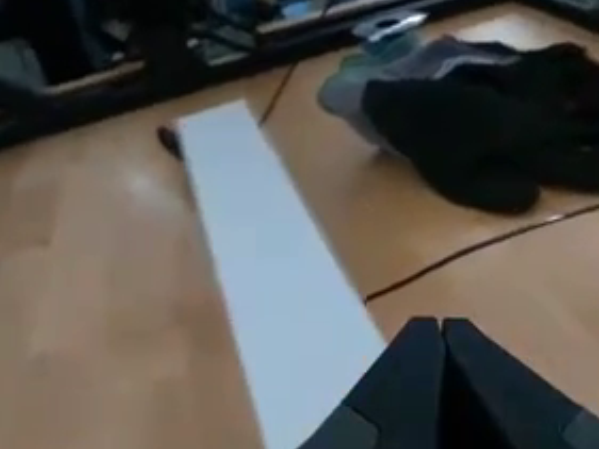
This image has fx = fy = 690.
Looking at point [209, 18] and point [222, 115], what sits nearer the lens is point [222, 115].
The real-world distance between point [209, 18] and point [329, 201] is approximately 0.379 m.
The depth of point [135, 277] is 0.435 m.
Along the camera's viewing axis, point [329, 201] is 0.456 m out.
The camera is separated from point [391, 418] by 0.070 m.
